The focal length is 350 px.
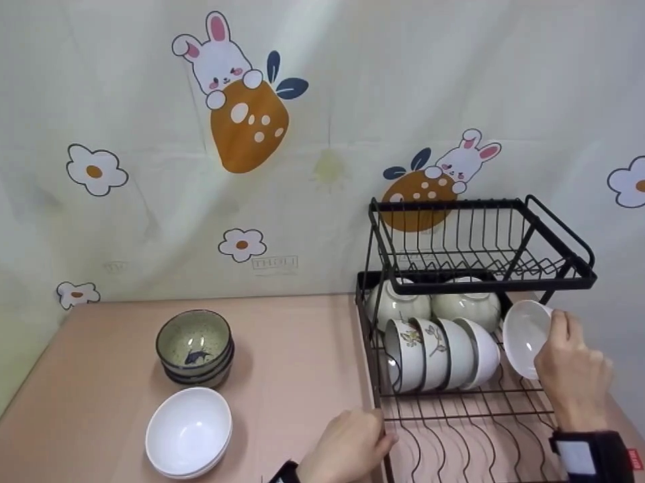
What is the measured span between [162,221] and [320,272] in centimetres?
31.6

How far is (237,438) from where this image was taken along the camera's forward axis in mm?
534

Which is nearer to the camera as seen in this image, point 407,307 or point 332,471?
point 332,471

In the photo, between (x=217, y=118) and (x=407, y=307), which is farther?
(x=407, y=307)

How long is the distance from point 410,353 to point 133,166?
20.01 inches

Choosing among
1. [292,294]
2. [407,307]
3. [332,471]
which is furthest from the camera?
[292,294]

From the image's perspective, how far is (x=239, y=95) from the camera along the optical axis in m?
0.47

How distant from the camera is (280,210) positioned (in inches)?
23.80

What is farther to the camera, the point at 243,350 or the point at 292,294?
the point at 292,294

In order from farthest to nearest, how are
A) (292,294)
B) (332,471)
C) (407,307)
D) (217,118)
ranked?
(292,294)
(407,307)
(217,118)
(332,471)

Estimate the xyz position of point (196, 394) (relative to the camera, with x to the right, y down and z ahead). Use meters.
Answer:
(-0.183, 0.222, 0.506)

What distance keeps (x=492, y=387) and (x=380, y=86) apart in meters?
0.52

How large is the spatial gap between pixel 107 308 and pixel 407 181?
0.66 meters

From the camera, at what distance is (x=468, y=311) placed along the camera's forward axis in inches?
25.60

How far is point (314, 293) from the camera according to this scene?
76.5 centimetres

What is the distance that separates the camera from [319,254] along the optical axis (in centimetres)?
68.4

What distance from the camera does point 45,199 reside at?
0.55 meters

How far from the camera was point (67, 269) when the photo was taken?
0.67 metres

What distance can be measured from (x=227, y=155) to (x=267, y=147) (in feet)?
0.21

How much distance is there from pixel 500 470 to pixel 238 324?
0.49m

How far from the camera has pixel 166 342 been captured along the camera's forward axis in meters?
0.56

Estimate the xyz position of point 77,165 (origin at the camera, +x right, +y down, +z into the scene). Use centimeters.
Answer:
(-36.9, -11.5, 51.5)

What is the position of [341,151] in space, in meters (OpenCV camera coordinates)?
(0.030, -0.139, 0.540)
